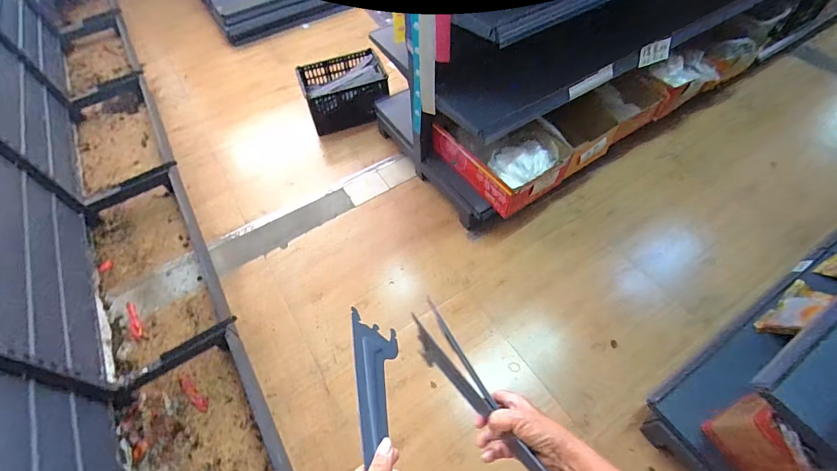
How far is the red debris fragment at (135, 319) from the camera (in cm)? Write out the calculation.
Endpoints: (128, 302), (139, 340)
True span ≈ 13.7 cm
Span in the image = √((139 − 128)² + (340 − 302)²) = 40 px
Focal length ≈ 380 px
Depth = focal length × true span ÷ span in the image = 380 × 13.7 ÷ 40 = 130.2 cm
